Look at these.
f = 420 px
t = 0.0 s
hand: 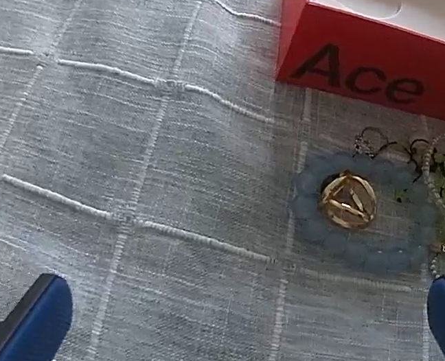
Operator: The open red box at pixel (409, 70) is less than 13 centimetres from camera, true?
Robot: No.
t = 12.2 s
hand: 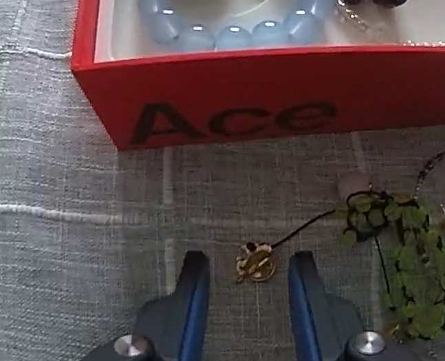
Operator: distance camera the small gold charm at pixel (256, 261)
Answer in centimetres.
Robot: 14.3 centimetres.
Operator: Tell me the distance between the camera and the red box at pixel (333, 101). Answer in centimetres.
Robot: 13.2 centimetres.
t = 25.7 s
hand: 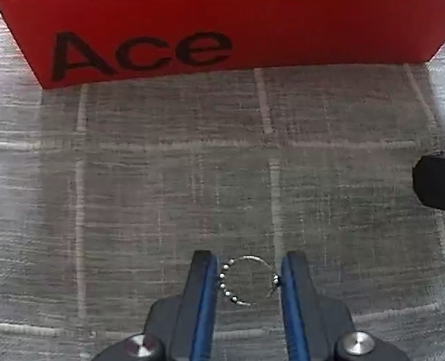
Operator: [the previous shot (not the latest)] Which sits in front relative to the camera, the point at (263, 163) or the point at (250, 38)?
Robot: The point at (250, 38).
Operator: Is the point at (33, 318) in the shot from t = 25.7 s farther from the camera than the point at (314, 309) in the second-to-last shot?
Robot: Yes.
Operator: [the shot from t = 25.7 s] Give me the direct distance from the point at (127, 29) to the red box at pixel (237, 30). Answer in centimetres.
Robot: 4.0 centimetres.
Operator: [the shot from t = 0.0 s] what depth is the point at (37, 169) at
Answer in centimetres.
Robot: 16.8 centimetres.
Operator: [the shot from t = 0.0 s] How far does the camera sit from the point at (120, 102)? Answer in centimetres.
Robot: 19.1 centimetres.
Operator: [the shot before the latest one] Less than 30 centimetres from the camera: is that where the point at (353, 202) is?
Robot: Yes.
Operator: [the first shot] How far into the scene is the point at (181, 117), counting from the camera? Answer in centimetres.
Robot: 19.1 centimetres.
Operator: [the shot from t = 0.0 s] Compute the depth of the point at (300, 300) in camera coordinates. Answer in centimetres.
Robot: 16.0 centimetres.
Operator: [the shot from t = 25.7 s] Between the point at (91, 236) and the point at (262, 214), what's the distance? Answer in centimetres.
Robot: 6.3 centimetres.
